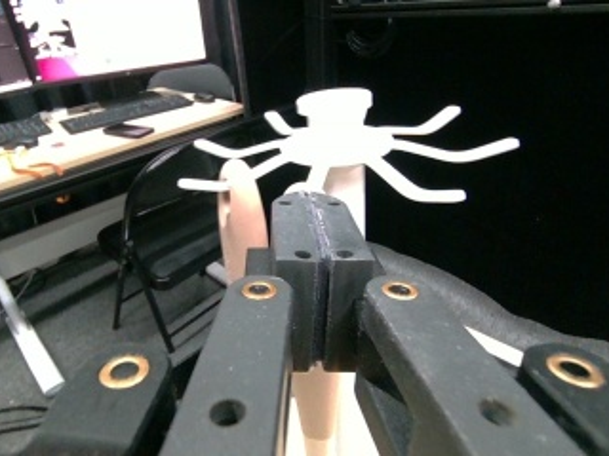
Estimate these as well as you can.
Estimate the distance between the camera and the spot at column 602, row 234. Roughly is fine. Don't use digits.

One hundred thirteen centimetres.

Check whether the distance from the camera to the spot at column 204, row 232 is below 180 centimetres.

Yes.

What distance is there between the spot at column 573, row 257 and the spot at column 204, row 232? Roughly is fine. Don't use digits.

One hundred eight centimetres.

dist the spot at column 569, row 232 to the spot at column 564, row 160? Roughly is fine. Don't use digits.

Twenty-one centimetres.

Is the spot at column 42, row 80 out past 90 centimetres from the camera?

Yes.

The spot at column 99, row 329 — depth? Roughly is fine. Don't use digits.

One hundred fifty-five centimetres.

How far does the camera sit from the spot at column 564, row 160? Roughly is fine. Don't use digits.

One hundred eleven centimetres.

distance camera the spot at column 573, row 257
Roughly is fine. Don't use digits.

One hundred twenty centimetres.

